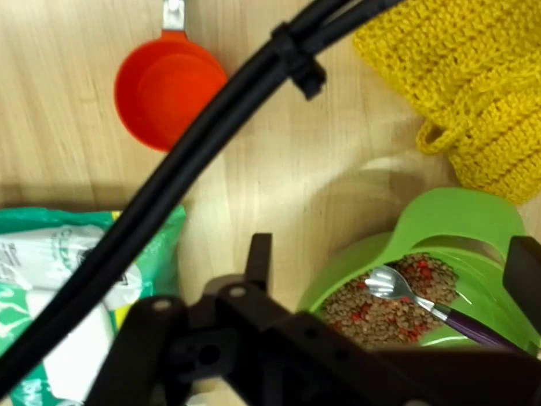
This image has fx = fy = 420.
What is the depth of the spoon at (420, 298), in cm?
36.9
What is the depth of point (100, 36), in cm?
29.3
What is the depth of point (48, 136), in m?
0.317
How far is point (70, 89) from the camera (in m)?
0.305
